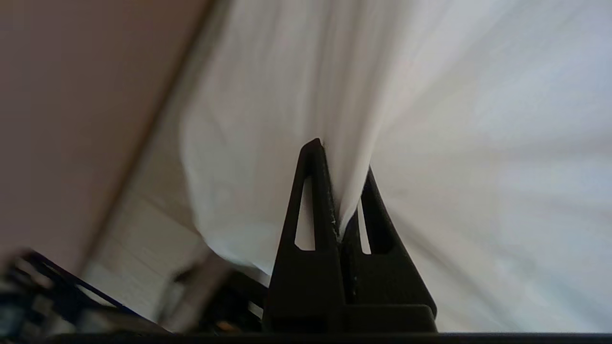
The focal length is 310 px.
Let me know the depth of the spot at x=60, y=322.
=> Maybe 47.2 centimeters.
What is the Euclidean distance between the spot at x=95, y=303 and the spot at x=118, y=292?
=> About 89.1 centimeters, straight-line.
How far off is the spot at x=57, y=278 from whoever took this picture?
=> Around 49.2 centimeters.
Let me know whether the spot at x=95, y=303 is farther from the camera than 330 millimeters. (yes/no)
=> Yes.
